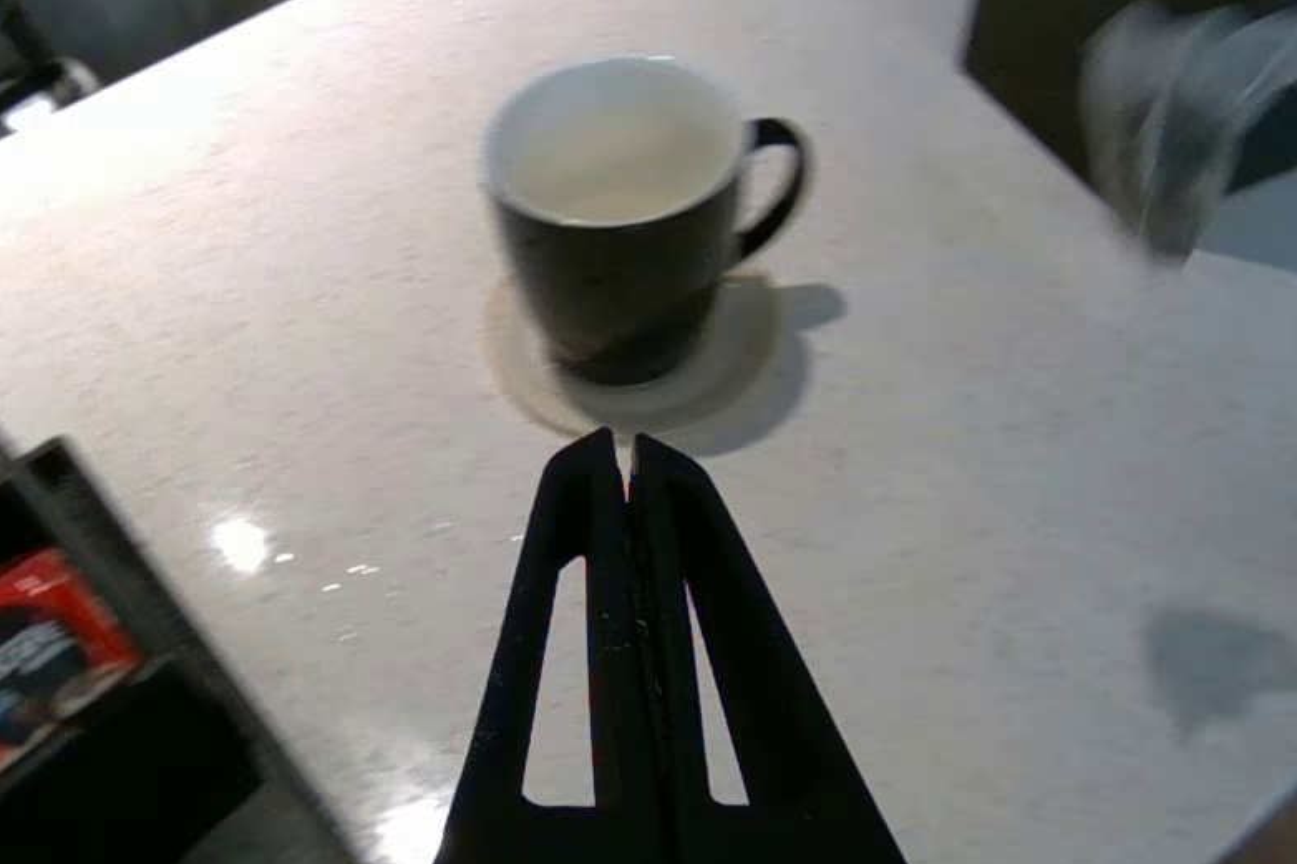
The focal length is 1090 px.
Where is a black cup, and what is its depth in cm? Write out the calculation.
Location: (621, 143)
Endpoints: (531, 312), (708, 81)
Size in the image = √((708 - 531)² + (312 - 81)²) = 291 px
Real size ≈ 10.2 cm
Depth = focal length × real size / size in the image = 1090 × 10.2 / 291 = 38.2 cm
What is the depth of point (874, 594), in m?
0.382
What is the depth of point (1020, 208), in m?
0.473
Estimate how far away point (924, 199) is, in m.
0.482
